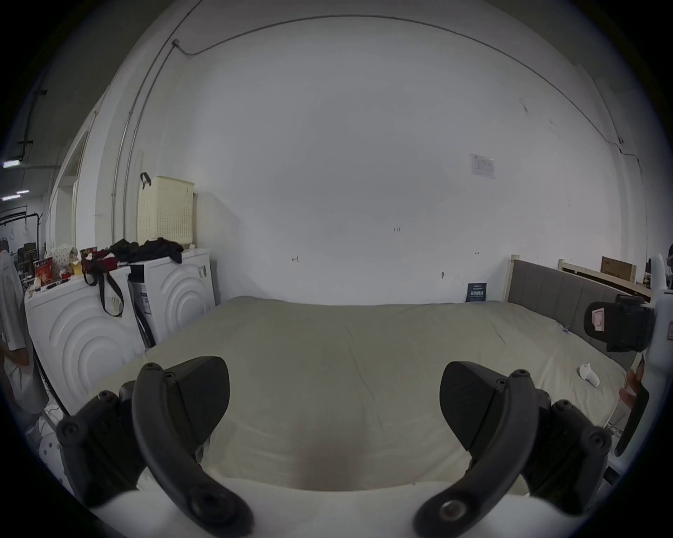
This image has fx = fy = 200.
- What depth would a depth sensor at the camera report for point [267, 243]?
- 1.257 meters
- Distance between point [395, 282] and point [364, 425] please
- 0.963 meters
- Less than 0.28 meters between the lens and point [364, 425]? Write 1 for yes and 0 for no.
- 0
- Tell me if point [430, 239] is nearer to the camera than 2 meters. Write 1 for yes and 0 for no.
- 1
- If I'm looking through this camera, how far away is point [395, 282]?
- 1.241 meters
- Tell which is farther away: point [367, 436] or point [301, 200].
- Point [301, 200]
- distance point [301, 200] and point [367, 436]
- 1.213 meters
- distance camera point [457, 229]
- 1.155 meters
